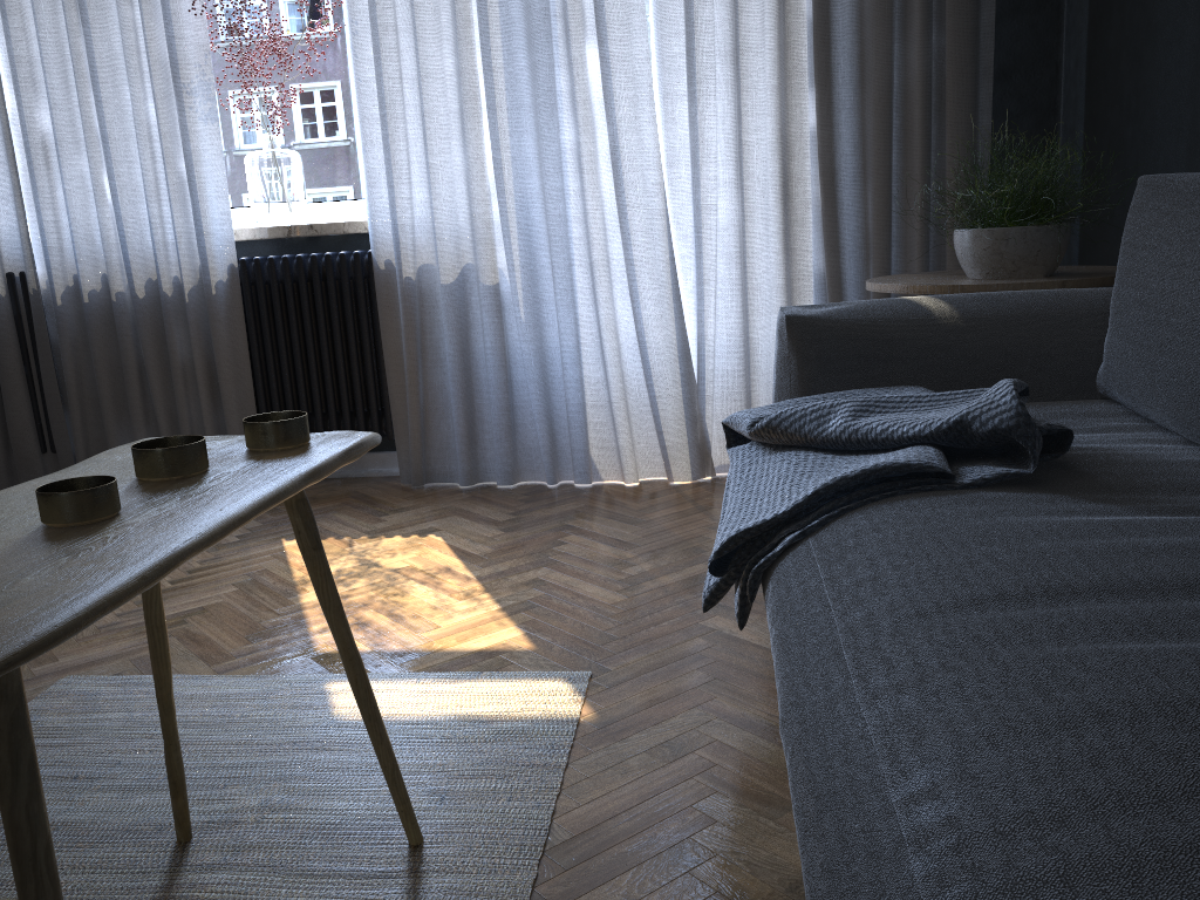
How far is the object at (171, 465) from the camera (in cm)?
104.5
